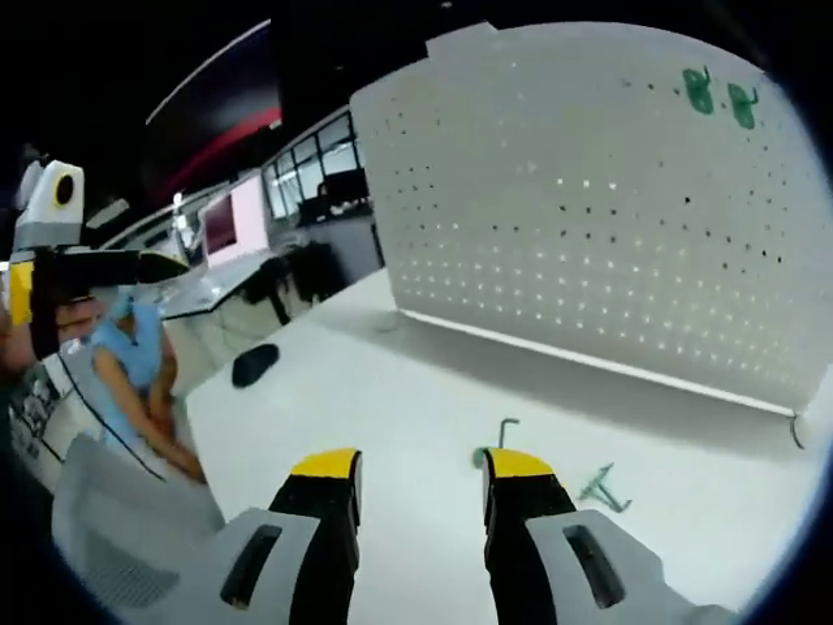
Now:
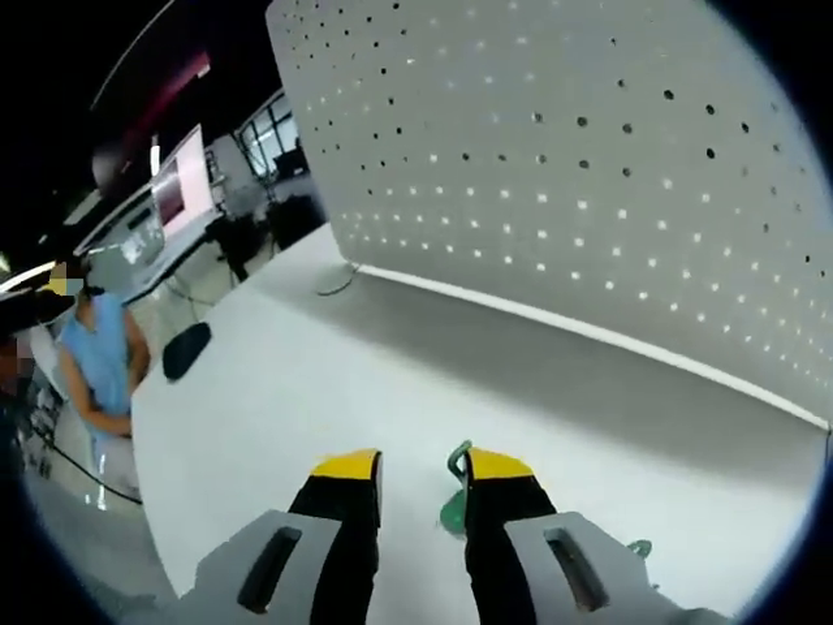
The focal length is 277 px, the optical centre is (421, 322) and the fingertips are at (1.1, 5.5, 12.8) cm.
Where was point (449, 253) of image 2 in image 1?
[481, 308]
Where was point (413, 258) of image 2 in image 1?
[452, 309]
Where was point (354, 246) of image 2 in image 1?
[408, 298]
